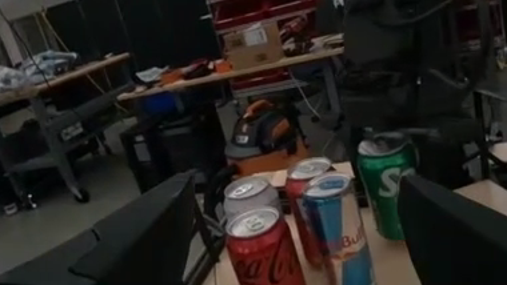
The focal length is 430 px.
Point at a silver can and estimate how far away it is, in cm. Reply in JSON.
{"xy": [251, 195], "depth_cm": 48.5}
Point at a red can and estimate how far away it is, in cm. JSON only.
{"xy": [260, 243], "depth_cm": 40.2}
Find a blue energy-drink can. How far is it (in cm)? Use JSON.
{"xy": [331, 205], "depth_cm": 42.0}
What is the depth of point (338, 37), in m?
2.924
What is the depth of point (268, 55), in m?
2.882
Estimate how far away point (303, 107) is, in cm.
352.5
